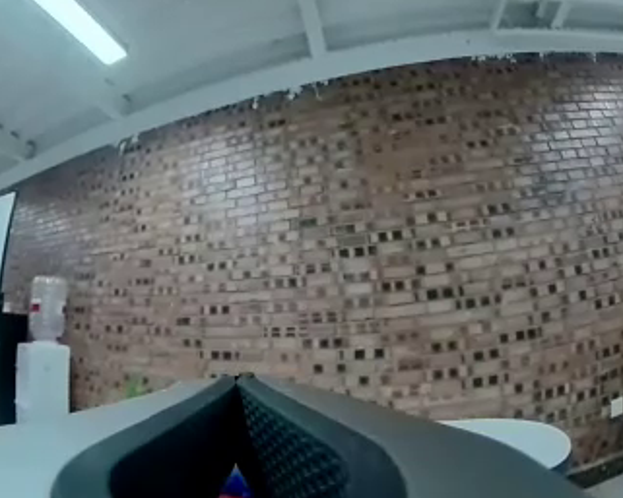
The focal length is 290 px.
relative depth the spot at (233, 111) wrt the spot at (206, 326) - 0.4 m
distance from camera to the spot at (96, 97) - 2.1 m
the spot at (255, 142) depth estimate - 2.1 m
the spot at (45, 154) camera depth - 2.5 m
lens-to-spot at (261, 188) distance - 2.0 m
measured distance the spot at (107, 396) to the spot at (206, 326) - 1.1 m
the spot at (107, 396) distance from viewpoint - 1.8 m
